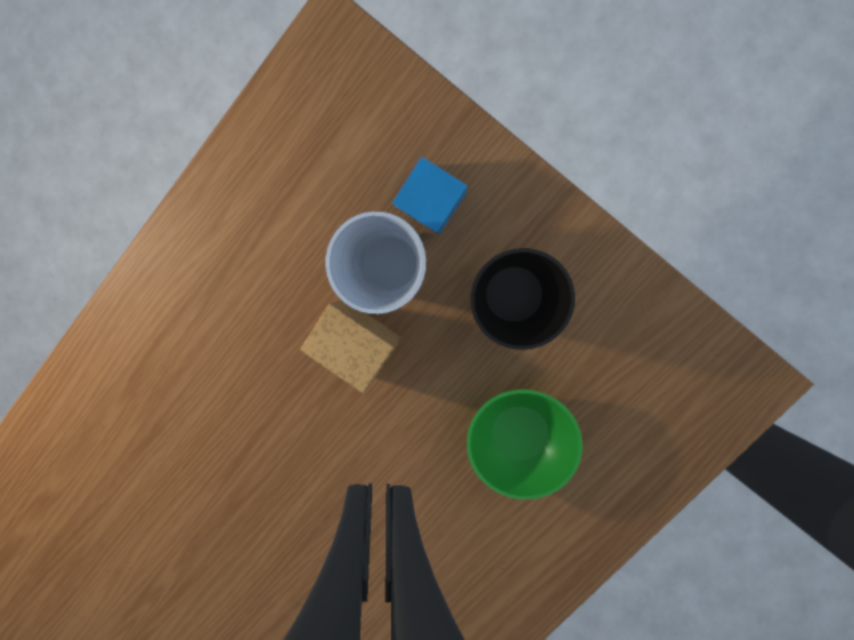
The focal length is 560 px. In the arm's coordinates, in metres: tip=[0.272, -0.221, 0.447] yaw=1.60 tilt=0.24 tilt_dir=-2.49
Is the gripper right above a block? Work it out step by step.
Block: pixel (430, 195)
Spot straight below the gripper: (440, 331)
Gap right in the image ≈ -0.011 m
Gap up in the image ≈ 0.118 m
Image right, in the arm's axes = (cos(yaw), sin(yaw)) = (cos(1.60), sin(1.60)) = (-0.029, 1.000)
Image up, in the arm's axes = (-sin(yaw), cos(yaw)) = (-1.000, -0.029)
Move = gap right × image right + gap up × image up = -0.011 × (-0.029, 1.000) + 0.118 × (-1.000, -0.029) = (-0.118, -0.014) m
New position = tip + move = (0.272, -0.221) + (-0.118, -0.014) = (0.154, -0.235) m
Distance to move = √((-0.118)² + (-0.014)²) = 0.119 m
Lined up (within 0.02 m)? 0.119 ≥ 0.02, so no
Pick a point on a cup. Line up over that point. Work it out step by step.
Cup: pixel (522, 299)
Spot straight below the gripper: (440, 331)
Gap right in the image ≈ 0.072 m
Gap up in the image ≈ 0.032 m
Image right, in the arm's axes = (cos(yaw), sin(yaw)) = (cos(1.60), sin(1.60)) = (-0.029, 1.000)
Image up, in the arm's axes = (-sin(yaw), cos(yaw)) = (-1.000, -0.029)
Move = gap right × image right + gap up × image up = 0.072 × (-0.029, 1.000) + 0.032 × (-1.000, -0.029) = (-0.034, 0.071) m
New position = tip + move = (0.272, -0.221) + (-0.034, 0.071) = (0.238, -0.150) m
Distance to move = √((-0.034)² + 0.071²) = 0.079 m
Already lined up (within 0.02 m)? 0.079 ≥ 0.02, so no
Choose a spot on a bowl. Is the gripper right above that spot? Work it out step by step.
Bowl: pixel (525, 444)
Spot straight below the gripper: (440, 331)
Gap right in the image ≈ 0.080 m
Gap up in the image ≈ -0.101 m
Image right, in the arm's axes = (cos(yaw), sin(yaw)) = (cos(1.60), sin(1.60)) = (-0.029, 1.000)
Image up, in the arm's axes = (-sin(yaw), cos(yaw)) = (-1.000, -0.029)
Move = gap right × image right + gap up × image up = 0.080 × (-0.029, 1.000) + (-0.101) × (-1.000, -0.029) = (0.099, 0.083) m
New position = tip + move = (0.272, -0.221) + (0.099, 0.083) = (0.371, -0.138) m
Distance to move = √(0.099² + 0.083²) = 0.129 m
Lined up (within 0.02 m)? 0.129 ≥ 0.02, so no
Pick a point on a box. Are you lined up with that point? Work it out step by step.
Box: pixel (350, 344)
Spot straight below the gripper: (440, 331)
Gap right in the image ≈ -0.072 m
Gap up in the image ≈ -0.006 m
Image right, in the arm's axes = (cos(yaw), sin(yaw)) = (cos(1.60), sin(1.60)) = (-0.029, 1.000)
Image up, in the arm's axes = (-sin(yaw), cos(yaw)) = (-1.000, -0.029)
Move = gap right × image right + gap up × image up = -0.072 × (-0.029, 1.000) + (-0.006) × (-1.000, -0.029) = (0.008, -0.072) m
New position = tip + move = (0.272, -0.221) + (0.008, -0.072) = (0.280, -0.293) m
Distance to move = √(0.008² + (-0.072)²) = 0.072 m
Lined up (within 0.02 m)? 0.072 ≥ 0.02, so no
